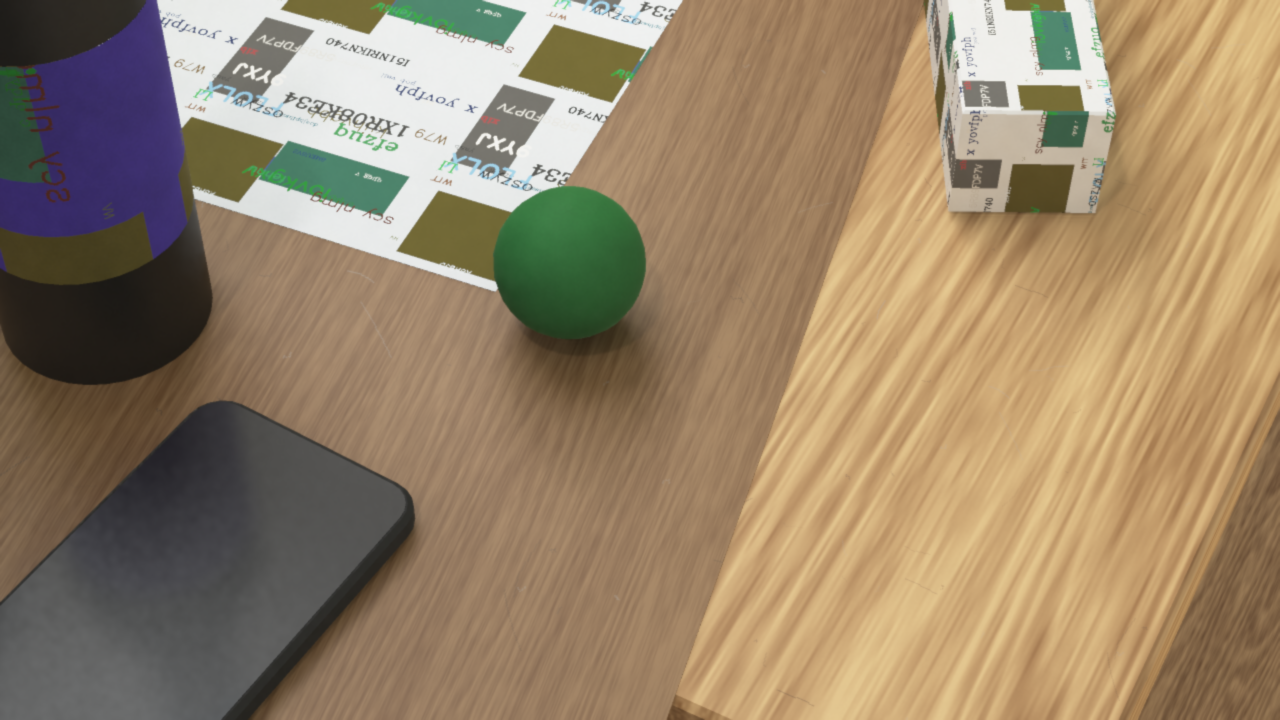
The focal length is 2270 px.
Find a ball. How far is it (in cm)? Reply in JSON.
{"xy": [569, 262], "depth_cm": 61.4}
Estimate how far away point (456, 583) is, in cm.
58.6
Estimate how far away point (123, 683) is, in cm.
55.5
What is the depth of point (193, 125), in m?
0.70
